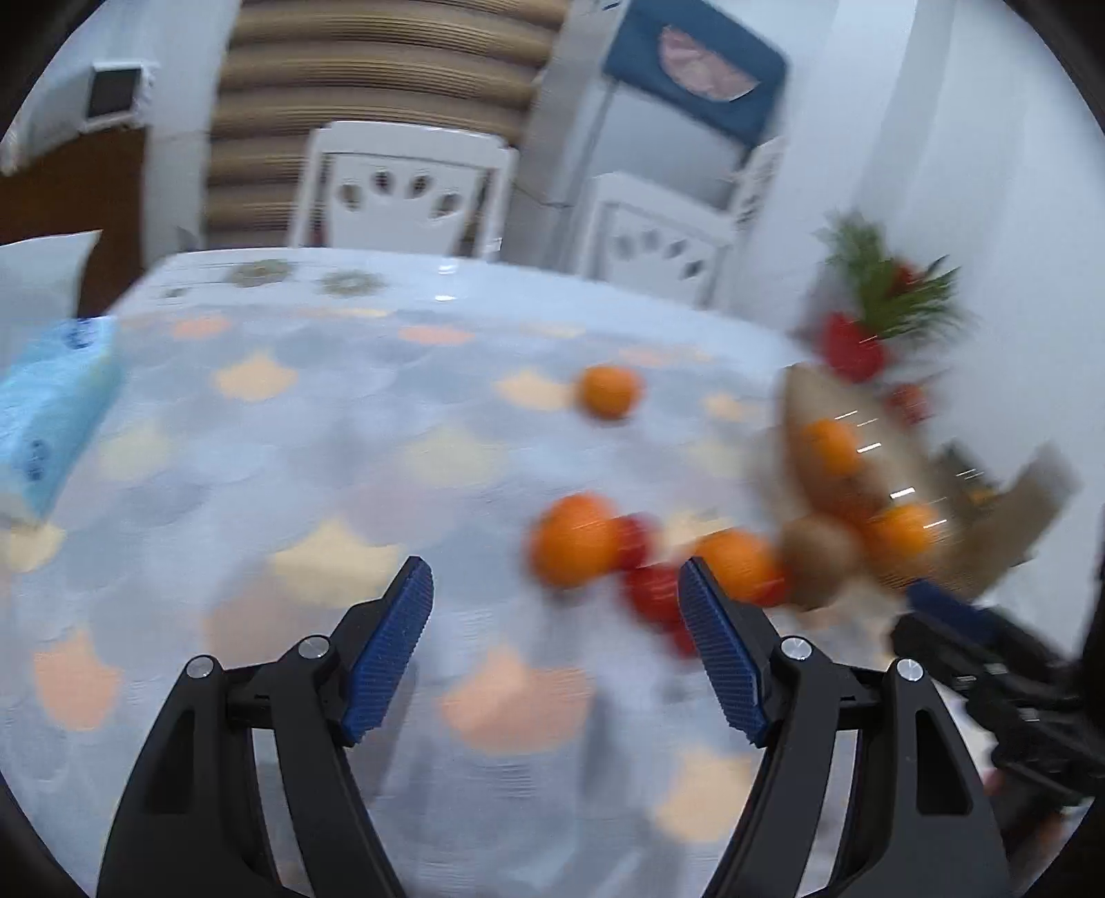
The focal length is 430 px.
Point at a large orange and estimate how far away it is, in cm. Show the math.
Position in the image: (573, 541)
Endpoints: (530, 552), (619, 529)
Span in the image = √((619 - 530)² + (552 - 529)²) = 92 px
Physical span ≈ 4.0 cm
Depth = focal length · physical span / span in the image = 430 · 4.0 / 92 = 18.7 cm
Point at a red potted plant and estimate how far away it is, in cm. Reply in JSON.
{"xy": [903, 300], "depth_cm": 54.4}
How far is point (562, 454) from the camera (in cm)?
25.9
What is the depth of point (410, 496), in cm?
20.1
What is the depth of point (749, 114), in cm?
84.9
